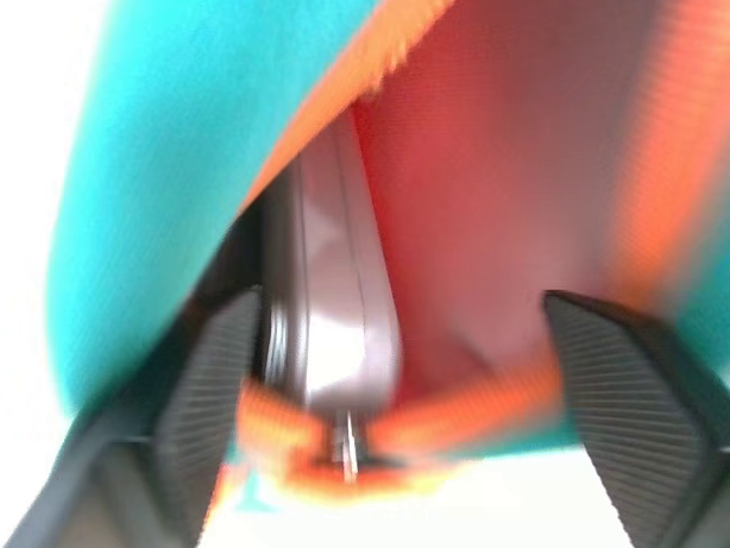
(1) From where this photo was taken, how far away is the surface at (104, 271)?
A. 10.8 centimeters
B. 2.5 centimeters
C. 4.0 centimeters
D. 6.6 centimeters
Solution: D
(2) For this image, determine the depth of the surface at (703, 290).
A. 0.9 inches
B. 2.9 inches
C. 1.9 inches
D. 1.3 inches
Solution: B
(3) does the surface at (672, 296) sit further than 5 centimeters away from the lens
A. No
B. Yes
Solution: B
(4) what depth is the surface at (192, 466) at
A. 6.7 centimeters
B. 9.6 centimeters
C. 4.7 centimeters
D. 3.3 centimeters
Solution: A
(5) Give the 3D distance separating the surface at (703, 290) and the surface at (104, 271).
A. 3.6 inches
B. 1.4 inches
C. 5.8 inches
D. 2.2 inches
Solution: A
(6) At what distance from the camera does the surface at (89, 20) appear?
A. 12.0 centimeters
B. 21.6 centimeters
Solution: A
